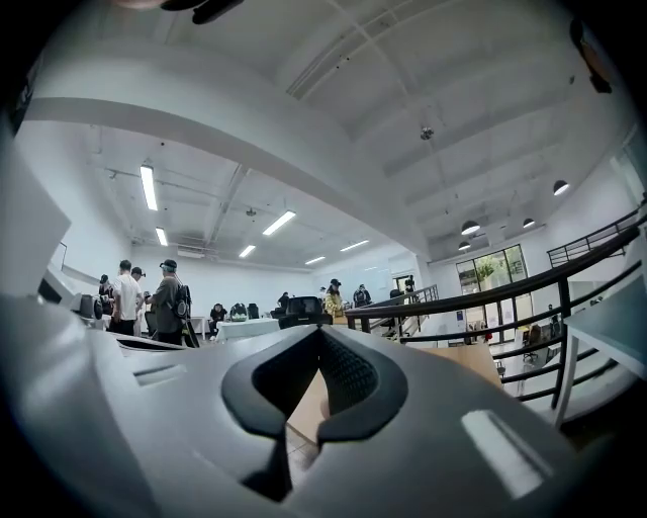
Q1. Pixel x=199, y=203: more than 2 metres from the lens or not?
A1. Yep

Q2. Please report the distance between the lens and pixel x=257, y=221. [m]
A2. 4.71 metres

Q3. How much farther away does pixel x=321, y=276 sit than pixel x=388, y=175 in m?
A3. 3.51 metres

